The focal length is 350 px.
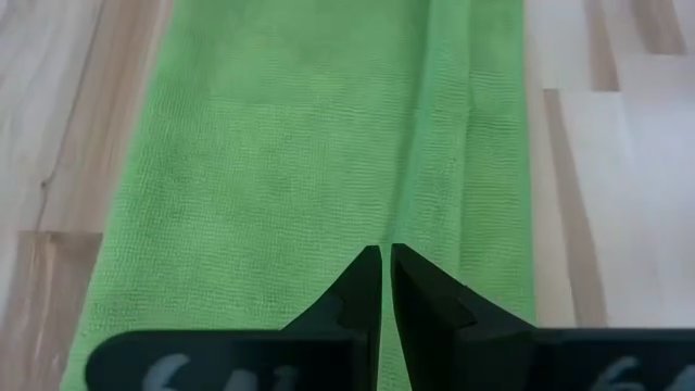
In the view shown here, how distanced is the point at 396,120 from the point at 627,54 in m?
0.142

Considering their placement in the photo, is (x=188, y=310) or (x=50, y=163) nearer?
(x=188, y=310)

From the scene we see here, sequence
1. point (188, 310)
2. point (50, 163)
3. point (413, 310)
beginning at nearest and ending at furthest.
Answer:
1. point (413, 310)
2. point (188, 310)
3. point (50, 163)

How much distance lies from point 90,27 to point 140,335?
239 mm

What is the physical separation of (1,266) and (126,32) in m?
0.137

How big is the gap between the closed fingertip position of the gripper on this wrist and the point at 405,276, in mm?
26

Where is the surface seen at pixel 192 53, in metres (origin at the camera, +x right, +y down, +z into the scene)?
(-0.088, -0.081, 0.194)

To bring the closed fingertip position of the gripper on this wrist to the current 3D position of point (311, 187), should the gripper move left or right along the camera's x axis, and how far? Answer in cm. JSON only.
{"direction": "left", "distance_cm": 3.0}

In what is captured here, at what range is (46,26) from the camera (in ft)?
0.658

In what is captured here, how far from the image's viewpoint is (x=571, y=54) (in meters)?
0.200

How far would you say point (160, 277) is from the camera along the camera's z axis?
6.18 inches

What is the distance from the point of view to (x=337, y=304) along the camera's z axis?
0.218 ft

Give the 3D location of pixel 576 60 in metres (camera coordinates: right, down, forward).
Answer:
(0.129, -0.080, 0.199)

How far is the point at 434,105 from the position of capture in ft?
0.600

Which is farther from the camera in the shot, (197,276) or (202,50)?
(202,50)

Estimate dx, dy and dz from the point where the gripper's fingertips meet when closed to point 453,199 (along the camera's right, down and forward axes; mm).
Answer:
(38, -19, 54)

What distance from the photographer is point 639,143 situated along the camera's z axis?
7.23 inches

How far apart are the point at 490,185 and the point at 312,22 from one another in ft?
0.447

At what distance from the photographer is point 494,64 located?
0.643 feet

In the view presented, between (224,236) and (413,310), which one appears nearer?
(413,310)

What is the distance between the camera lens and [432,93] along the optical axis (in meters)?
0.186

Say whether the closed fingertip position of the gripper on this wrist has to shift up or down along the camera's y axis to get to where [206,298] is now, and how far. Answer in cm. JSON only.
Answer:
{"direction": "down", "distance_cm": 2.5}

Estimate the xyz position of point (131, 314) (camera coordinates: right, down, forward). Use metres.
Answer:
(-0.095, 0.050, 0.151)

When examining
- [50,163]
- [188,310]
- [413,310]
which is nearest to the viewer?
[413,310]

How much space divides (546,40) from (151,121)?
224mm

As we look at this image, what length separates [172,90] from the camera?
0.614ft

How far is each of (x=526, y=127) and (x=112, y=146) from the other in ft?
0.706
